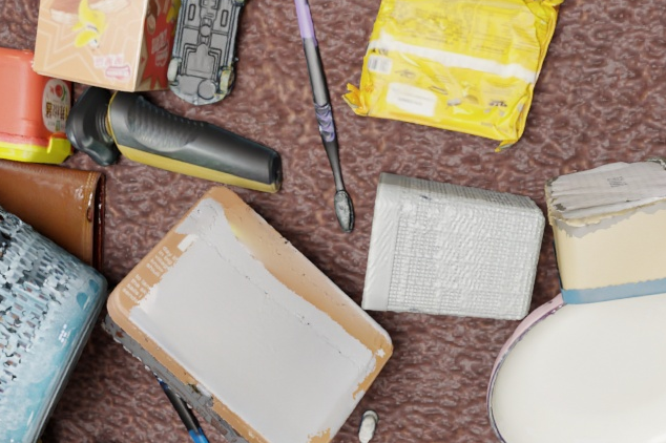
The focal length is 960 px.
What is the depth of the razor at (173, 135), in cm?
73.6
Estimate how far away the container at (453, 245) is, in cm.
68.9
